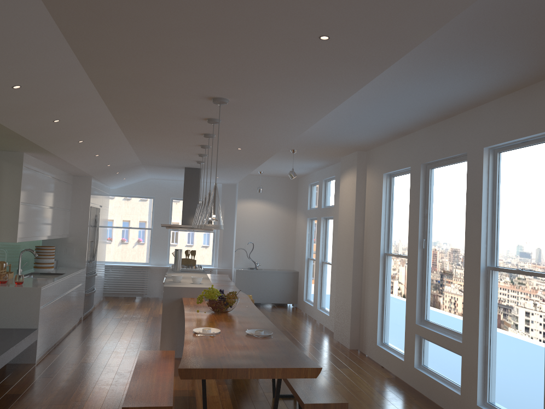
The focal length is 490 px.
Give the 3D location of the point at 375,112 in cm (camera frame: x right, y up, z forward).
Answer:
(97, 87, 457)

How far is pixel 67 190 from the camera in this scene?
292 inches

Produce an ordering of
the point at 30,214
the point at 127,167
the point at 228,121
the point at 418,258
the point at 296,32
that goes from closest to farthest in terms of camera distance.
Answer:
the point at 296,32 < the point at 228,121 < the point at 418,258 < the point at 30,214 < the point at 127,167

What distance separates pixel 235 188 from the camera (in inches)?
423

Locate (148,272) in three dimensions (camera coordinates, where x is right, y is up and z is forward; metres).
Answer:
(-2.63, -1.45, 10.31)

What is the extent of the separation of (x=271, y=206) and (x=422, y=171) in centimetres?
554

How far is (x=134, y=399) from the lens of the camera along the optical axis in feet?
10.6

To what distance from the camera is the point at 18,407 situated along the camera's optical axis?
13.1 ft

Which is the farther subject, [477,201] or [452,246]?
[452,246]

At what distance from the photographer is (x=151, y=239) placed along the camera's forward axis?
10537 mm

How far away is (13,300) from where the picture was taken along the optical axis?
5217 mm

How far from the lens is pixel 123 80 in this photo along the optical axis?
333 cm

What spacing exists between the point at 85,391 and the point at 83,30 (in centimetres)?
333

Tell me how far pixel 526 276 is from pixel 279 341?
1.90m

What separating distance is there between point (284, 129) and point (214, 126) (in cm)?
67

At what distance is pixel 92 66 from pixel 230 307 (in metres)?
2.65

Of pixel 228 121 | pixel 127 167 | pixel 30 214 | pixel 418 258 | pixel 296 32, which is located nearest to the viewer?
pixel 296 32

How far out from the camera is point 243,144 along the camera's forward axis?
5592 millimetres

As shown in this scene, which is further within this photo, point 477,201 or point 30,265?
point 30,265

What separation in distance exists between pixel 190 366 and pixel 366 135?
3596 millimetres

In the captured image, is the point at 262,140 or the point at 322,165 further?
the point at 322,165

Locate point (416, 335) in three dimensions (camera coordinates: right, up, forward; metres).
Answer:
(1.50, -1.36, 5.04)

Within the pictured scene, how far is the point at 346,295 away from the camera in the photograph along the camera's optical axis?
681cm
